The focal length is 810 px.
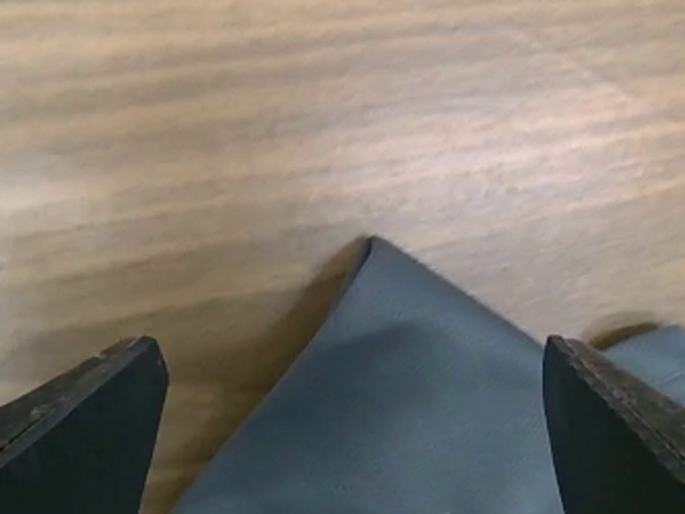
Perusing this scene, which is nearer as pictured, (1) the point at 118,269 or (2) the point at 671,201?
(1) the point at 118,269

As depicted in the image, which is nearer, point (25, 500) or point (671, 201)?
point (25, 500)

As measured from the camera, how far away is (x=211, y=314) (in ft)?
0.59

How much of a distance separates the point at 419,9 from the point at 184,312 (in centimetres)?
8.7

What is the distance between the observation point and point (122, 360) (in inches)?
5.18

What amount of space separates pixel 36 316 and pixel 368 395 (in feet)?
0.24

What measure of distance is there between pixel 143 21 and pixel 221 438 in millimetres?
93

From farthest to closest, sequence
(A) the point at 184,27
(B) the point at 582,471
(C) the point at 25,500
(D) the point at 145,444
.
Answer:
1. (A) the point at 184,27
2. (D) the point at 145,444
3. (B) the point at 582,471
4. (C) the point at 25,500

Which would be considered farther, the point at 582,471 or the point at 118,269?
the point at 118,269

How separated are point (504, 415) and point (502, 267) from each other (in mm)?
37

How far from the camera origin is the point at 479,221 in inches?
7.60

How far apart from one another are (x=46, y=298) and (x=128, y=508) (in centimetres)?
5.9

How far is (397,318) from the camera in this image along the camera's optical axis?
0.611 ft

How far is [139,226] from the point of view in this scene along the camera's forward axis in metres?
0.18

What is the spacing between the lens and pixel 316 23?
181 mm

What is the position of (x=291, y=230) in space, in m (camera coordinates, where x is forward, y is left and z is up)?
(0.183, 0.011, 0.006)

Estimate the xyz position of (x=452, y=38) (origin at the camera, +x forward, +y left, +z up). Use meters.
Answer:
(0.188, -0.026, 0.051)

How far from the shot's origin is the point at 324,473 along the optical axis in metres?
0.19

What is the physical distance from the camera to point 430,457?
0.20 metres

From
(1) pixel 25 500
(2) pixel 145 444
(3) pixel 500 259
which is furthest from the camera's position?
(3) pixel 500 259

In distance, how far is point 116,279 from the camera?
17.6 cm

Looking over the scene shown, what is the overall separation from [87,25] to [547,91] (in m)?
0.11

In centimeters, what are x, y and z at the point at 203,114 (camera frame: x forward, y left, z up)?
(17.7, 3.0, 3.1)
